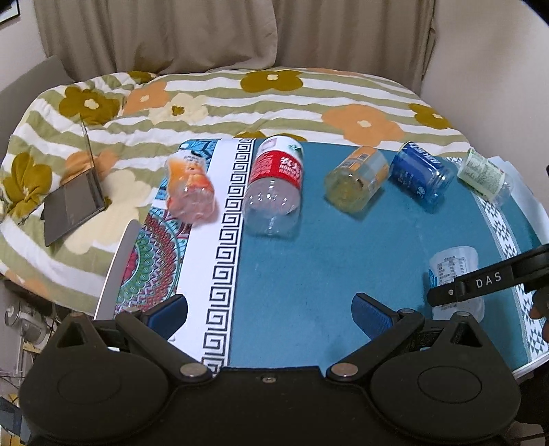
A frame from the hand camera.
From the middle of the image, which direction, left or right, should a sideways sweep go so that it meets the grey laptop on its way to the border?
Left
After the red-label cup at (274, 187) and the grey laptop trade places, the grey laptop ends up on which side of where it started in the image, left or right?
Right
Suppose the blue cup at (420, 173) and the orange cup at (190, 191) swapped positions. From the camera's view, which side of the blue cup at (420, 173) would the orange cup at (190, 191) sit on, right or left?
Right
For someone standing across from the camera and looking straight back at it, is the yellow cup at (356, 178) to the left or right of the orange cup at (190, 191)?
Left
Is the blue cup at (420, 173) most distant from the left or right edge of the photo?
Left
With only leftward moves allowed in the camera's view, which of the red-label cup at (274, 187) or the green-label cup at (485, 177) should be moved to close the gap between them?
The green-label cup
